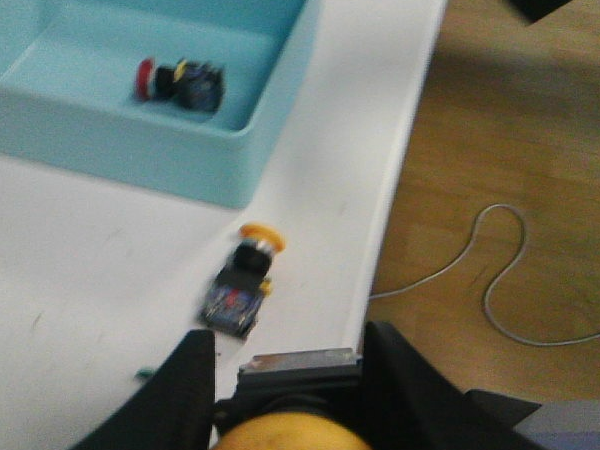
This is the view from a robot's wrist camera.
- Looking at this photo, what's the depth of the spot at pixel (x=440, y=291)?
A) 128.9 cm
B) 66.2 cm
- A
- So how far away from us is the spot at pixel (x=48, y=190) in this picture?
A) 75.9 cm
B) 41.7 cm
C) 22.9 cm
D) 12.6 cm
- B
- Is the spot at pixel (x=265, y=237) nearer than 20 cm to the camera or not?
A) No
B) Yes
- A
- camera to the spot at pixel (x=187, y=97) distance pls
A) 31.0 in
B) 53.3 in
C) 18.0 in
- C
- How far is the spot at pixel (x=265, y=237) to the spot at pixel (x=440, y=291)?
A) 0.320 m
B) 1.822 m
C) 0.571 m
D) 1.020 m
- D
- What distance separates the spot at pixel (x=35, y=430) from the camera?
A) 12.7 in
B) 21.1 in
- A
